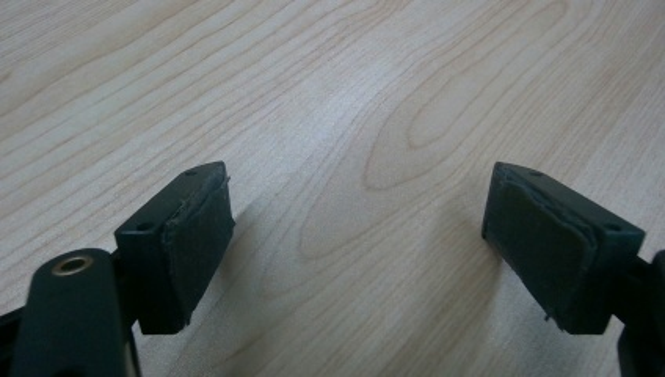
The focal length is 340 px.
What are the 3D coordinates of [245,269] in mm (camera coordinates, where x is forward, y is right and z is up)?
(98, -25, -23)

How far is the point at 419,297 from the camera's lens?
0.313 ft

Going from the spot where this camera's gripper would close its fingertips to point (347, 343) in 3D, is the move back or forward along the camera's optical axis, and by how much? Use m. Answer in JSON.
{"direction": "back", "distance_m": 0.022}

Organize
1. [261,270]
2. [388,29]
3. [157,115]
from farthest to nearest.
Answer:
1. [388,29]
2. [157,115]
3. [261,270]

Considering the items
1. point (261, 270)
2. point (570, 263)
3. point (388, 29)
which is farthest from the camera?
point (388, 29)

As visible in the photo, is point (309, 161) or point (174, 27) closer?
point (309, 161)

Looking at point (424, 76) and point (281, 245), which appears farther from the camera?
point (424, 76)

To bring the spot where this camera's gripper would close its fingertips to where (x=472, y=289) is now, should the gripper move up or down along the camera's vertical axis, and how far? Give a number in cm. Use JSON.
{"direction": "down", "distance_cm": 2.2}

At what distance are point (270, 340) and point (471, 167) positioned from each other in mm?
82

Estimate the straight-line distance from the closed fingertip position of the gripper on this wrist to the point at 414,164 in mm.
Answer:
23

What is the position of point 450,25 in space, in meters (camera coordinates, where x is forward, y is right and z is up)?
(0.141, 0.050, 0.068)

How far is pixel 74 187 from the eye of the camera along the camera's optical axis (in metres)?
0.107

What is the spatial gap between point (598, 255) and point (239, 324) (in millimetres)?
83

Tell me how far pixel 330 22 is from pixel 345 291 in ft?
0.352

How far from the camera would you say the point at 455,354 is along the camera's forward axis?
89mm

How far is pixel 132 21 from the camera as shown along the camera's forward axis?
0.138 m

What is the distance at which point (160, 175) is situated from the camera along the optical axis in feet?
0.359

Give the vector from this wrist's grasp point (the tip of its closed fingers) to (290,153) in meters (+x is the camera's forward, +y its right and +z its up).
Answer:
(0.002, -0.024, 0.018)

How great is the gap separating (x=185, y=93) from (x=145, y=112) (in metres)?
0.015

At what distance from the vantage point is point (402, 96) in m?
0.125

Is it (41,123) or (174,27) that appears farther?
(174,27)

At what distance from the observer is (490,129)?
12.0 cm

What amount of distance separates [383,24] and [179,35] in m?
0.083

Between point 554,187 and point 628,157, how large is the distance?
0.219 ft

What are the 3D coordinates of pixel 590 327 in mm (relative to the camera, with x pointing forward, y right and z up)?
(66, 51, -27)

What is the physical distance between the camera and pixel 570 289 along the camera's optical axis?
6.5 centimetres

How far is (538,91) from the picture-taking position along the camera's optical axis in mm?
127
